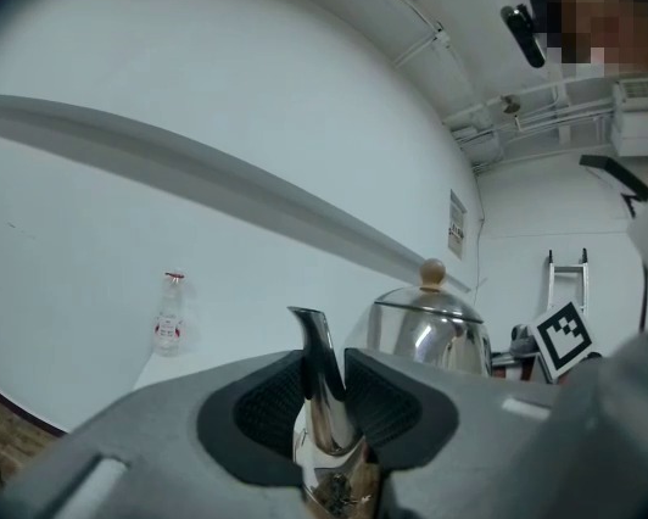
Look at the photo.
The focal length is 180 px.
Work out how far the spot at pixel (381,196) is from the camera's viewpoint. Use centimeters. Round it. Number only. 90
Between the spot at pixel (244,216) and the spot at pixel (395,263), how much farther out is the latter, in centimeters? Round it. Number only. 49
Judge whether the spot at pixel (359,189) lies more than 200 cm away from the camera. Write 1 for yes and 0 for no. 0
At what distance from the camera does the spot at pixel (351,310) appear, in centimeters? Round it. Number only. 100
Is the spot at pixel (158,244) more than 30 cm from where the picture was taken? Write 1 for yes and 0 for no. 1
